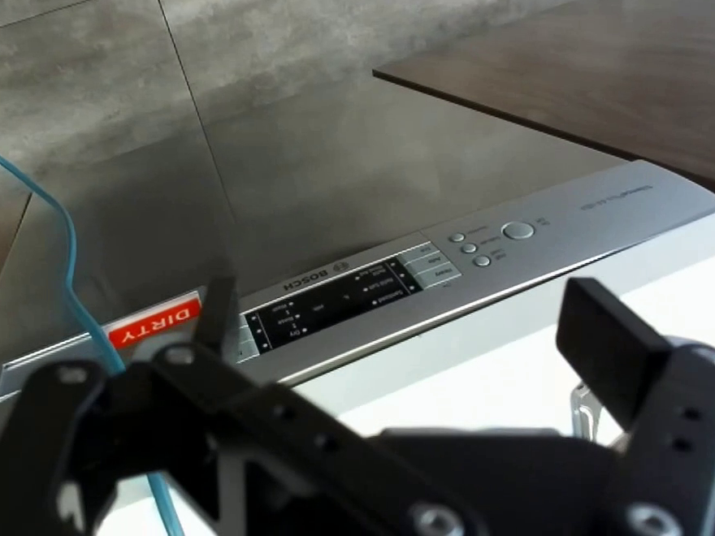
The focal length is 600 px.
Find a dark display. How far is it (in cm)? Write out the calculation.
Position in the image: (377, 285)
Edge pixels: (253, 334), (408, 273)
Size in the image = sqrt((408 - 253)^2 + (334 - 273)^2) = 167 px
Physical size ≈ 11.5 cm
Distance from the camera = focal length * physical size / size in the image = 600 * 11.5 / 167 = 41.3 cm
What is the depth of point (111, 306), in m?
0.509
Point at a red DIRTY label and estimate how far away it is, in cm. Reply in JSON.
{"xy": [168, 317], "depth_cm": 44.0}
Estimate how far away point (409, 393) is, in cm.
34.2
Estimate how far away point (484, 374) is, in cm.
35.1
